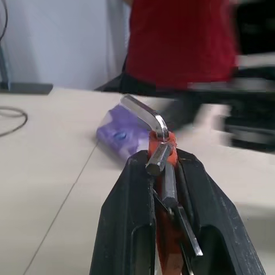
<question>i need the depth for the hex key holder located at <159, 162>
Answer in centimeters.</question>
<answer>7.2 cm.</answer>
<question>Verify: point <23, 257> has smaller depth from the camera than the loose hex key located at <144, 112>. Answer yes or no.</question>
<answer>no</answer>
<question>Is it point <135, 170> or point <91, 174> that's closer to the camera?</question>
<answer>Point <135, 170> is closest.</answer>
<question>Say the depth of point <202, 181>. Answer in centimeters.</question>
<answer>It's about 7.3 cm away.</answer>
<question>From the camera, how far is point <153, 191>? Answer in centimeters.</question>
<answer>Around 6.9 cm.</answer>
<question>How far would I have to move to get from the loose hex key located at <144, 112> to point <202, 181> in a straight line? Answer in centimeters.</question>
<answer>Roughly 3.7 cm.</answer>
<question>Checking: how far is point <172, 260> from my camera right now? Answer in centimeters.</question>
<answer>About 6.6 cm from the camera.</answer>
